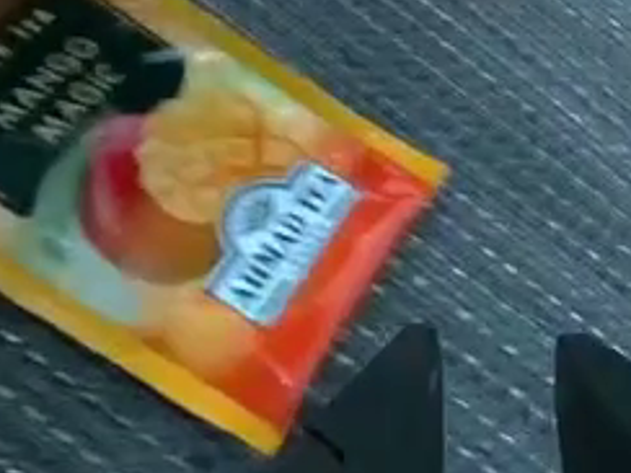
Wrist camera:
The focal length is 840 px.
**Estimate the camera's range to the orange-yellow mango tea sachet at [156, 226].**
Depth: 140mm.

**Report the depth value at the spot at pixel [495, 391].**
144mm or so.

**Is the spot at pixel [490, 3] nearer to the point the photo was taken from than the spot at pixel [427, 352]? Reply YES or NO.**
NO

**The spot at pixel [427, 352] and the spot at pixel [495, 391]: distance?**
My estimate is 52mm.

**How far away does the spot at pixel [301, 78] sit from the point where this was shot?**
The spot at pixel [301, 78] sits about 159mm away.

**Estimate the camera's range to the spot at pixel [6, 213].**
Looks like 136mm.

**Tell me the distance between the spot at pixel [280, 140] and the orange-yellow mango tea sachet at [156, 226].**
Roughly 28mm in a straight line.

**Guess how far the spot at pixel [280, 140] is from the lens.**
That's 153mm.

